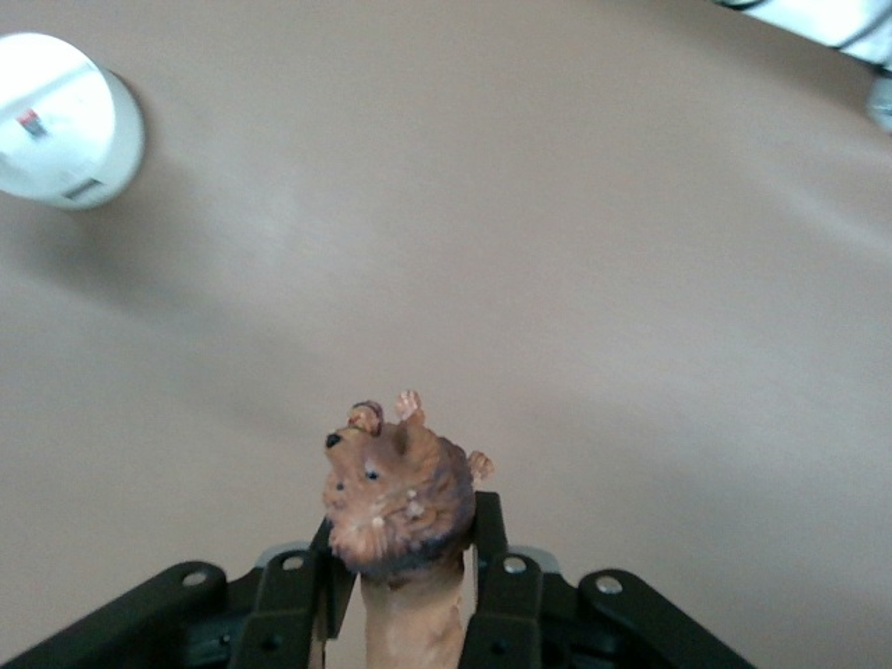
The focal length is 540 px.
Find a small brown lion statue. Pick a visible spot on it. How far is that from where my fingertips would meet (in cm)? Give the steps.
Where the fingertips would meet: at (416, 544), depth ≈ 16.4 cm
Small brown lion statue: at (397, 498), depth ≈ 11.2 cm
Ahead = object depth - fingertip depth = 11.2 - 16.4 = -5.2 cm
Right of the fingertips ≈ -0.1 cm
Down from the fingertips ≈ -2.9 cm
Distance = √(ahead² + right² + down²) = √((-5.2)² + (-0.1)² + (-2.9)²) = 6.0 cm
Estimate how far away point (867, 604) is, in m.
0.42
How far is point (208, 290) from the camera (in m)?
0.42
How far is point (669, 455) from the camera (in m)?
0.42
